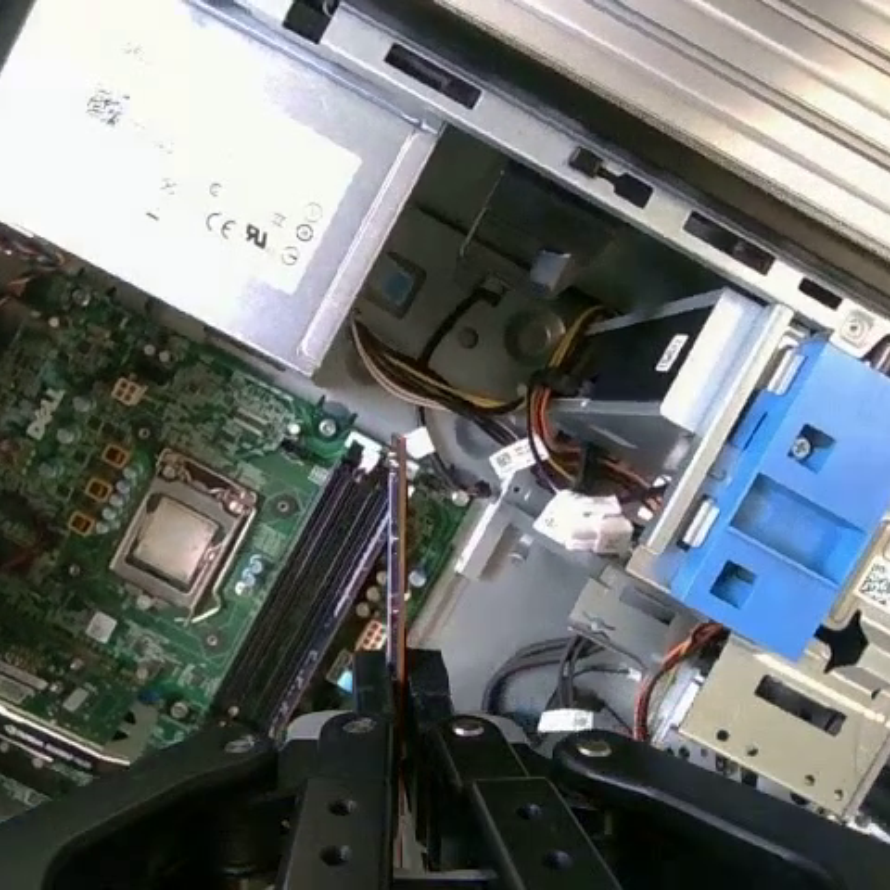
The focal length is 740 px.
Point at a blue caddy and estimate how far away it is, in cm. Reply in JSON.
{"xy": [792, 483], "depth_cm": 20.0}
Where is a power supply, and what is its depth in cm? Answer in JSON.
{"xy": [173, 151], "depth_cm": 20.3}
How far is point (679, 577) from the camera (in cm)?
20.8
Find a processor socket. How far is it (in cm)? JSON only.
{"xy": [180, 542], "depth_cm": 35.0}
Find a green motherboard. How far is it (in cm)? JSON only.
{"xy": [25, 427], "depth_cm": 35.0}
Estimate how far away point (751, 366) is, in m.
0.203
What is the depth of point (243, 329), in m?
0.207
